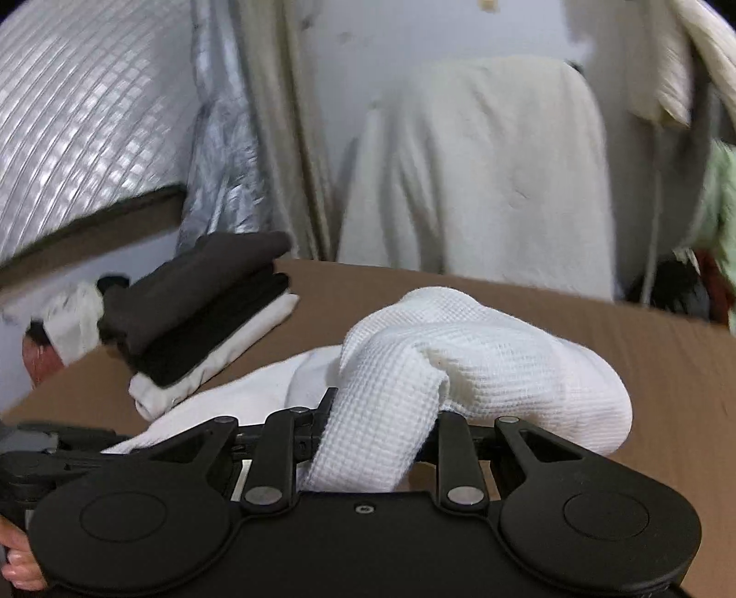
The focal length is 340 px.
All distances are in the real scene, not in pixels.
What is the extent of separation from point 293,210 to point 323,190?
0.157 metres

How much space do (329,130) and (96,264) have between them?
109.9cm

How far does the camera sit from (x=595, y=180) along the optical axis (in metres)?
0.654

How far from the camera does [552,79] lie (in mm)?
614

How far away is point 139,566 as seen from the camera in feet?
0.108

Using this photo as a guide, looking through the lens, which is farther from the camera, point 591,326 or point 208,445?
point 591,326

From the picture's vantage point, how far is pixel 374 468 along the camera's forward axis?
0.085m

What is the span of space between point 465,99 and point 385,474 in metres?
0.949

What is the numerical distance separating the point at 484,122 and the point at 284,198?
82.9 cm

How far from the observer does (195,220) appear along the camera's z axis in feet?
3.832

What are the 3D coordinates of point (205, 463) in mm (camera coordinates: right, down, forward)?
(-34, 32, 65)

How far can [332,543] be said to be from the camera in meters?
0.046

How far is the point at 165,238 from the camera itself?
1128mm

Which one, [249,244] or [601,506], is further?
[249,244]

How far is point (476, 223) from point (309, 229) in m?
0.794

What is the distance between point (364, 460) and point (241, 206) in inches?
52.15

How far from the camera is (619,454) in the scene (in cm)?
27.0

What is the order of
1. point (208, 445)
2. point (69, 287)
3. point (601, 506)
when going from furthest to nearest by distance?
1. point (69, 287)
2. point (208, 445)
3. point (601, 506)

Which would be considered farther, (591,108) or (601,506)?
(591,108)

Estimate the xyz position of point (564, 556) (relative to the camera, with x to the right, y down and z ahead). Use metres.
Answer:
(0.032, 0.037, 0.037)

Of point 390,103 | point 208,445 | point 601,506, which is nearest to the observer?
point 601,506

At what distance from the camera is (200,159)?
3.621 ft

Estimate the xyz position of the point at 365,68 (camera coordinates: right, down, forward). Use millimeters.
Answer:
(17, -1050, 1153)
